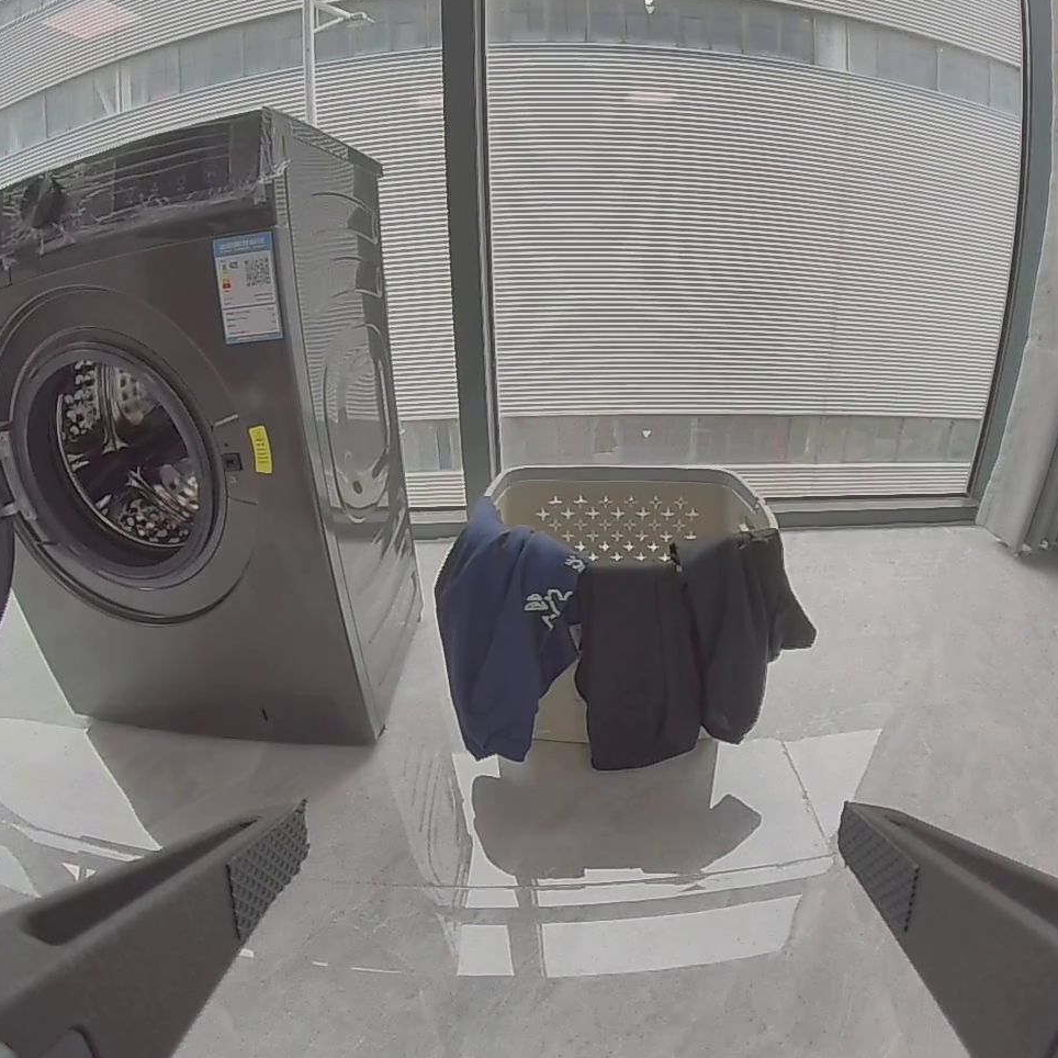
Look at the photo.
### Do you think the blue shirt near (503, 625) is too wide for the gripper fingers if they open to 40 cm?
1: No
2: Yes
1

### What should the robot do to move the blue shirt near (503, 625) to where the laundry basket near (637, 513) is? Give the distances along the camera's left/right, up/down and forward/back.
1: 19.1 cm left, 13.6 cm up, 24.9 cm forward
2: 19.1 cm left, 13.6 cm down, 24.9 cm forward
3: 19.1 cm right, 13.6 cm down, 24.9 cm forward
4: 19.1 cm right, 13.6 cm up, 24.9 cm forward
4

